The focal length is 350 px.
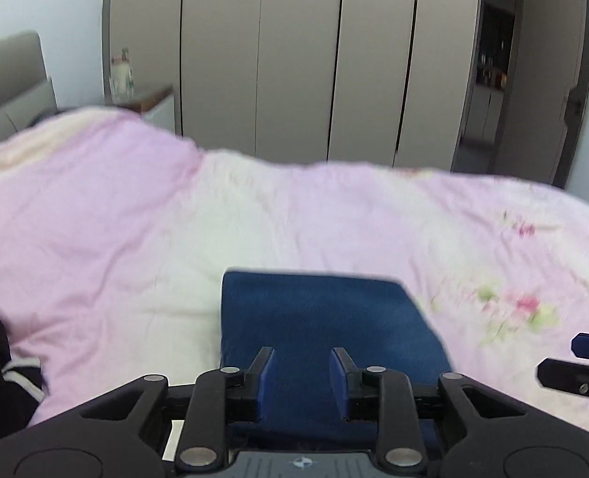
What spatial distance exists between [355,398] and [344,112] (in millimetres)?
1910

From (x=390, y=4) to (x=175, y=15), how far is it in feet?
3.668

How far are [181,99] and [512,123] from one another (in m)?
2.546

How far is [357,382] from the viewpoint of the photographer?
0.100 metres

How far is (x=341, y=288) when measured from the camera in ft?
1.480

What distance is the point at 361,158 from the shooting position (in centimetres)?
197.8

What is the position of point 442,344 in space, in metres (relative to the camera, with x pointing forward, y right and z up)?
(0.397, 0.185, -0.129)

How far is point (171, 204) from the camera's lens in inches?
27.02

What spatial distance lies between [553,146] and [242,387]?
9.466 feet

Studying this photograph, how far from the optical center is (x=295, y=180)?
83.6 cm

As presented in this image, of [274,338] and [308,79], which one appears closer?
[274,338]

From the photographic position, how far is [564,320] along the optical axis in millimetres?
465

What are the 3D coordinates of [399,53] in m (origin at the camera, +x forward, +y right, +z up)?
(1.675, 0.563, 1.032)

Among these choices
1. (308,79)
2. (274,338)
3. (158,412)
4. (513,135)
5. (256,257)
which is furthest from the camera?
(513,135)

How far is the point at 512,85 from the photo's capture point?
2354mm

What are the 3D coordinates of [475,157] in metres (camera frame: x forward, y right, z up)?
(3.533, 2.024, 0.966)

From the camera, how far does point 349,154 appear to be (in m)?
1.965

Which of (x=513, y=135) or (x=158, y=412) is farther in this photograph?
(x=513, y=135)

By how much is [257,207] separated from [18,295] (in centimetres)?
48.1

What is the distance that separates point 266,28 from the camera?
1.577 m

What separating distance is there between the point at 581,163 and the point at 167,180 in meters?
2.706

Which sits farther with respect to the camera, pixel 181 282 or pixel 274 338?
pixel 181 282

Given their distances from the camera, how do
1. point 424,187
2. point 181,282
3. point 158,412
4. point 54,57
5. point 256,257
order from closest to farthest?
point 158,412
point 181,282
point 256,257
point 424,187
point 54,57
